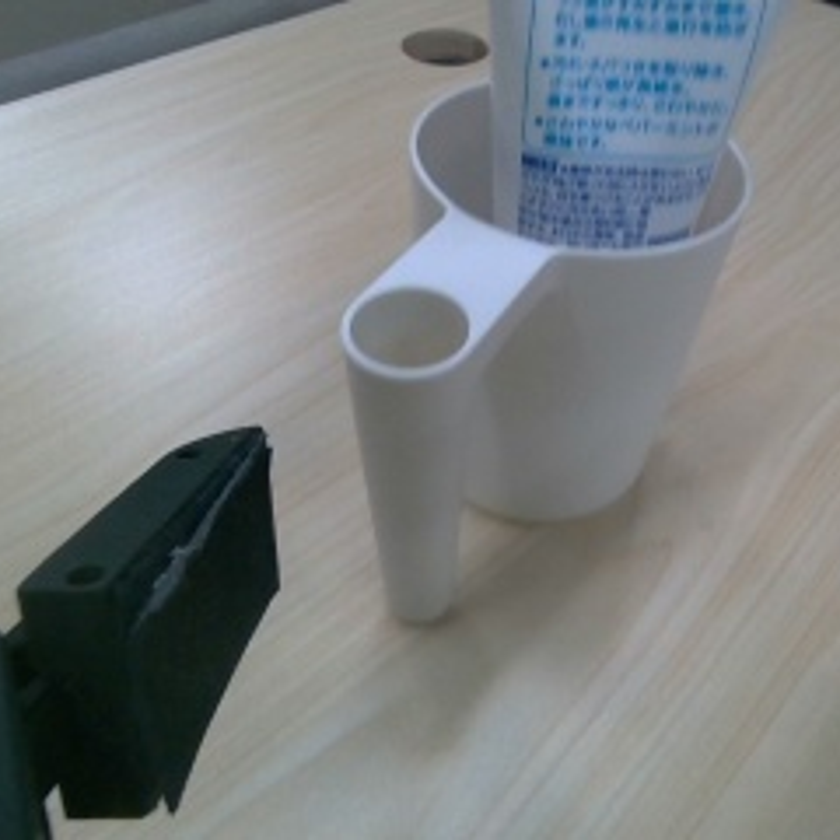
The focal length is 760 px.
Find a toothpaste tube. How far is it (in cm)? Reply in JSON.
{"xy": [621, 75], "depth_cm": 13.7}
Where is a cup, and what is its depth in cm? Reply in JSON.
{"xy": [509, 428], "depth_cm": 18.4}
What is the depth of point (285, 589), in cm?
20.1
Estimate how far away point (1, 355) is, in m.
0.247
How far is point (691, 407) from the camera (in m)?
0.252
